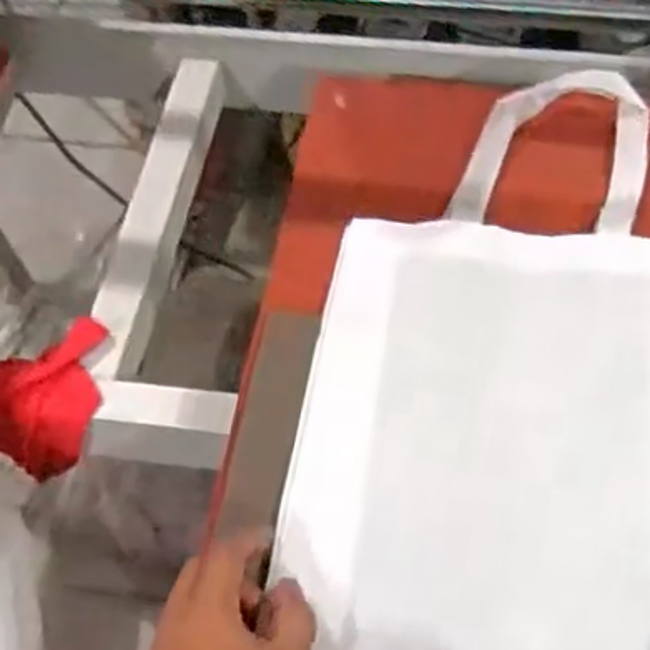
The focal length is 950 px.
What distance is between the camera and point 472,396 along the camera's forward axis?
65.4cm

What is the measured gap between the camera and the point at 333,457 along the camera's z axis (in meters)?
0.64

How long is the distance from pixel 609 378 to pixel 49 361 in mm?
460

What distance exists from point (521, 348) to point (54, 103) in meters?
1.42

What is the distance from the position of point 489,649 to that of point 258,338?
0.28 meters

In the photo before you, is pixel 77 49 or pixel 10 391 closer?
pixel 10 391

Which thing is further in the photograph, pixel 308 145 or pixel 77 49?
pixel 77 49

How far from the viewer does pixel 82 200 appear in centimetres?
186.3

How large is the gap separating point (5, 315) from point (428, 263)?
0.95m

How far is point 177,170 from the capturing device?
0.94 meters

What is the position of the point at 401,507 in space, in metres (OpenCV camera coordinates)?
(0.050, 0.120, 0.615)

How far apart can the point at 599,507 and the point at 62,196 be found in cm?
159.2

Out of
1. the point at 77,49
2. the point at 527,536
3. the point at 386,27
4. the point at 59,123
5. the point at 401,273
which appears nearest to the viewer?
the point at 527,536

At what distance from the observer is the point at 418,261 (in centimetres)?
71.7

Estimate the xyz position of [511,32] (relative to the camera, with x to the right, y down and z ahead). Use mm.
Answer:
(249, -387, 1280)

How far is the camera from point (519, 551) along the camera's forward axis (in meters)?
0.58

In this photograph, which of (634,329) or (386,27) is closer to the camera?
(634,329)

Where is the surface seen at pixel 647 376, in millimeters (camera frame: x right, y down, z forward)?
(223, 35, 641)

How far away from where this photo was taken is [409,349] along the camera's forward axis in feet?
2.24

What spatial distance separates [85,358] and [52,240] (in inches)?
41.66

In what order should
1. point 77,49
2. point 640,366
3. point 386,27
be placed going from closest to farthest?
point 640,366
point 77,49
point 386,27

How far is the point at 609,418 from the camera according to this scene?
63.2 cm

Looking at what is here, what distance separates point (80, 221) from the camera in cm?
184.9
